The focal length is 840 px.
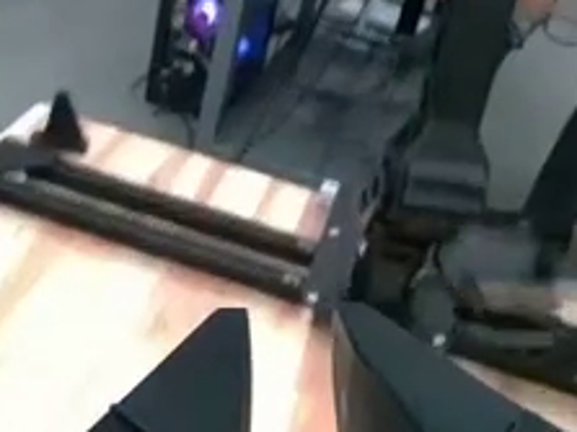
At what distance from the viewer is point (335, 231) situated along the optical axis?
789 millimetres

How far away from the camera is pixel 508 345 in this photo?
0.72 m

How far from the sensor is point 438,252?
2.273 ft

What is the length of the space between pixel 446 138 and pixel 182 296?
252 mm

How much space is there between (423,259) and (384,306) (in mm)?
53

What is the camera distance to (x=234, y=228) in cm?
78.4

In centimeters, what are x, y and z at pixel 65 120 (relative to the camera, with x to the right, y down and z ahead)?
(-22.8, -9.8, 83.5)

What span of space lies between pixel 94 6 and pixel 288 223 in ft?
9.49

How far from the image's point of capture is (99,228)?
29.49 inches

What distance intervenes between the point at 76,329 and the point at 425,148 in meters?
0.30

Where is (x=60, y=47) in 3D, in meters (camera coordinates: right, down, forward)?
(-0.852, -0.627, 3.049)

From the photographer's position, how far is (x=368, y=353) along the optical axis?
0.295 ft

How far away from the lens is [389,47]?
3.10 meters

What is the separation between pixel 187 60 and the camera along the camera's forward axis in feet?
8.58

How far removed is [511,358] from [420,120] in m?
0.22

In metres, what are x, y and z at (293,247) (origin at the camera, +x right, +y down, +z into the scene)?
(0.003, 0.028, 0.780)

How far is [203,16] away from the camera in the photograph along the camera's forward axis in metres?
2.54
